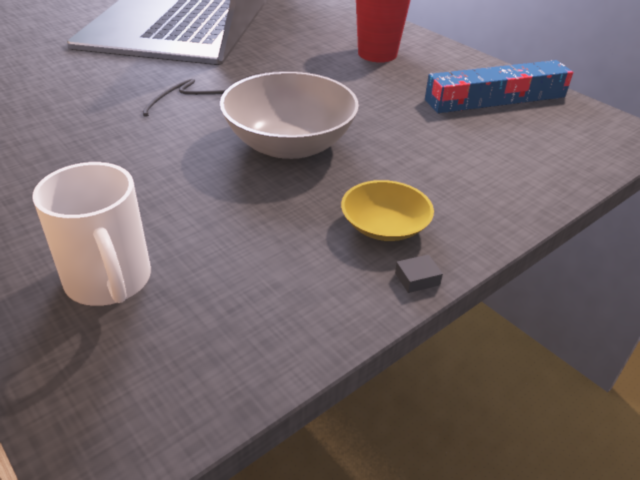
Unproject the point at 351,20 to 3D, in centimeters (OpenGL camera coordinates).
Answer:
(5.3, 36.9, -100.4)

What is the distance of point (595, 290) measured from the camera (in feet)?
4.110

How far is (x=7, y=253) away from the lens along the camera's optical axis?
536 mm

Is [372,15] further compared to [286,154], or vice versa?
[372,15]

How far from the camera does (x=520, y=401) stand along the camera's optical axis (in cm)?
131.0

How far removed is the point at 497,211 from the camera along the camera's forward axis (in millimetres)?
609

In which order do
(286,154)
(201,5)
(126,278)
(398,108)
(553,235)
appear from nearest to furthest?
(126,278) < (553,235) < (286,154) < (398,108) < (201,5)

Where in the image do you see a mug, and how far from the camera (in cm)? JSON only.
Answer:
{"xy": [94, 230], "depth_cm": 44.4}

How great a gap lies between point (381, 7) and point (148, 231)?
0.469 m

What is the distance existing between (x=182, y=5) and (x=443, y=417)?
0.953 m

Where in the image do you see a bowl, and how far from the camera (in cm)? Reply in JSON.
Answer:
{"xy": [387, 210], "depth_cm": 59.7}

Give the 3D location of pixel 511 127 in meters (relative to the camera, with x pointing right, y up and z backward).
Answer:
(0.238, 0.140, -0.742)

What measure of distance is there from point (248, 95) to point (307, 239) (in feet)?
0.768

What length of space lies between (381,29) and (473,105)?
17.9 cm

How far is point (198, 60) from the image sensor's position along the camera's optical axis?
2.792 ft

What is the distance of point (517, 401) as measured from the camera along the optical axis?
1.309 metres

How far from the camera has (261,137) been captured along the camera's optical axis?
614 mm

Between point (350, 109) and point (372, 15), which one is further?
point (372, 15)

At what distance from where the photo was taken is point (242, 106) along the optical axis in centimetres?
70.0
